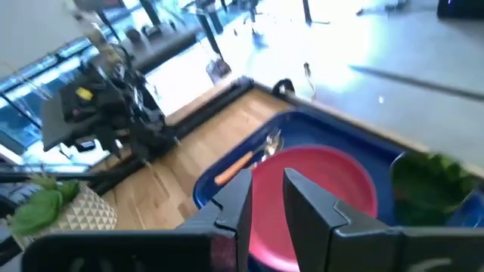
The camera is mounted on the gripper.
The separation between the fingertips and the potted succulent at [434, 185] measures 0.356 m.
